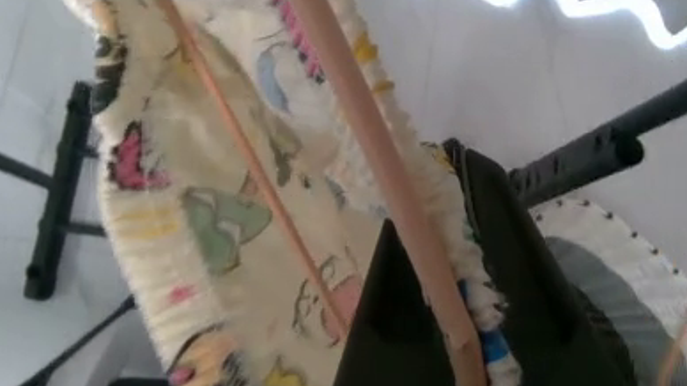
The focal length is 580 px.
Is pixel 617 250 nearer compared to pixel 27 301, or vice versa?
pixel 617 250

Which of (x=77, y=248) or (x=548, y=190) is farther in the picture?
(x=77, y=248)

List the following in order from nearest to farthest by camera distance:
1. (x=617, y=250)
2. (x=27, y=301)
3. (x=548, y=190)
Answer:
1. (x=548, y=190)
2. (x=617, y=250)
3. (x=27, y=301)

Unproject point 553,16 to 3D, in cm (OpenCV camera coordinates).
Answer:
(44.3, -37.2, 115.1)

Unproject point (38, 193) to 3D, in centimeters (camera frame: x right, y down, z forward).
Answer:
(-54.2, 0.1, 106.2)

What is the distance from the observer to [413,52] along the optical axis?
1131 mm

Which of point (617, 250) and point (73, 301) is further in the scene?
point (73, 301)

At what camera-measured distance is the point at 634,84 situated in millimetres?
1143

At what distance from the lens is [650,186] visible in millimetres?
1101

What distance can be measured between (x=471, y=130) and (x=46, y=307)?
33.38 inches

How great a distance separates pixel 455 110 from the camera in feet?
3.708

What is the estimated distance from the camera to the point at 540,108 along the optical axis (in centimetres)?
113.9

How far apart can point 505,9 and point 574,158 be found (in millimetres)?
776

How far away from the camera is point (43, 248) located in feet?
3.386

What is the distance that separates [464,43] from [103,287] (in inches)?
32.70

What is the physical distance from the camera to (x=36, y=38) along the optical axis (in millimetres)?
1079

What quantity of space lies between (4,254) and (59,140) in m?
0.218

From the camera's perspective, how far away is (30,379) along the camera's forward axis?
1.027 metres

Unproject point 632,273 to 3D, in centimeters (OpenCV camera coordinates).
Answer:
(39.3, 11.0, 73.6)

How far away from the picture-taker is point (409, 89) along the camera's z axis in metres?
1.130

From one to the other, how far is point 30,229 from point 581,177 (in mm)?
956

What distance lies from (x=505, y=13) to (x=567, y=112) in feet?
0.802

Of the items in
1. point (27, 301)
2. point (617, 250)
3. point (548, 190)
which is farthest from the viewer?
point (27, 301)
